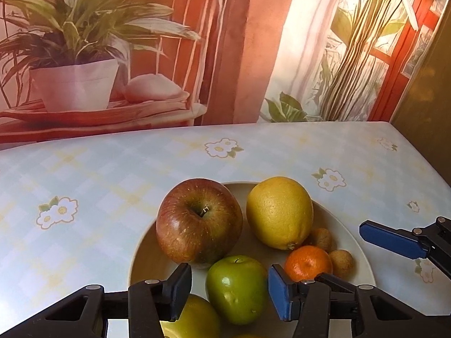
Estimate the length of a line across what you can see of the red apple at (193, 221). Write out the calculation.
Actual span ≈ 5.8 cm
Opposite edges: (158, 214), (241, 231)
Apparent span = √((241 - 158)² + (231 - 214)²) = 85 px
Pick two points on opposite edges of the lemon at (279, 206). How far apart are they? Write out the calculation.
Actual span ≈ 5.8 cm
Opposite edges: (279, 176), (279, 249)
Apparent span = 249 - 176 = 73 px
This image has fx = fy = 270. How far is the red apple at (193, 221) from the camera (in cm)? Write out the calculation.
Distance from the camera = focal length × actual span / apparent span = 270 × 5.8 / 85 = 18.4 cm
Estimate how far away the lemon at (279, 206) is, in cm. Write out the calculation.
Distance from the camera = focal length × actual span / apparent span = 270 × 5.8 / 73 = 21.5 cm
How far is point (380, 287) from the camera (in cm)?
22.3
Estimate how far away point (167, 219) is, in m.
0.173
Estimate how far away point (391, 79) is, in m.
0.488
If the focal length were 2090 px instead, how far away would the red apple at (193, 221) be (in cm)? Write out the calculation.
Distance from the camera = focal length × actual span / apparent span = 2090 × 5.8 / 85 = 142.6 cm
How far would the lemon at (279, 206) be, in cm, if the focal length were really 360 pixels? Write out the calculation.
Distance from the camera = focal length × actual span / apparent span = 360 × 5.8 / 73 = 28.6 cm
